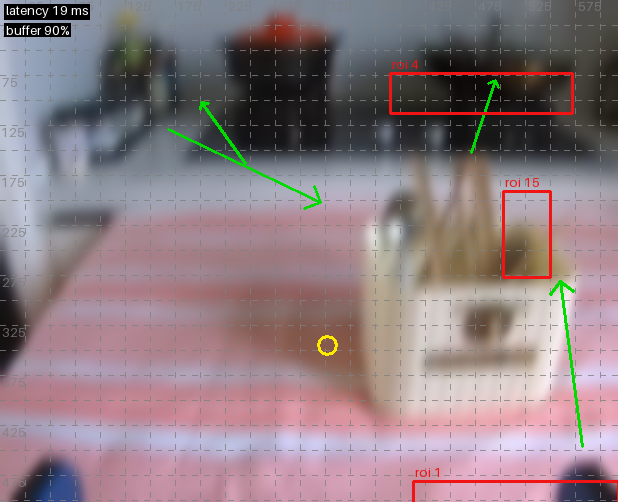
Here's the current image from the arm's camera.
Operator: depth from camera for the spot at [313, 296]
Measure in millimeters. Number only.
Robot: 626
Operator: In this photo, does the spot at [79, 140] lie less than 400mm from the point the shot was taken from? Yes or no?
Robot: No
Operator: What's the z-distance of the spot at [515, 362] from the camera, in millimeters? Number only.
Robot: 428
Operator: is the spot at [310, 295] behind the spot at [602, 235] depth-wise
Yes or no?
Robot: No
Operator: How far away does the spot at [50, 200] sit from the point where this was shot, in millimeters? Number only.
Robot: 854
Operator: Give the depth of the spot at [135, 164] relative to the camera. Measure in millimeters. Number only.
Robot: 924
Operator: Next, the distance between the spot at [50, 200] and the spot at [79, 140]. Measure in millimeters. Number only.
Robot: 112
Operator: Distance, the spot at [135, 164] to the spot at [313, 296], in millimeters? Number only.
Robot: 467
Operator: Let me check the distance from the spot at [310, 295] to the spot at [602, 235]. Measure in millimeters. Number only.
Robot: 466
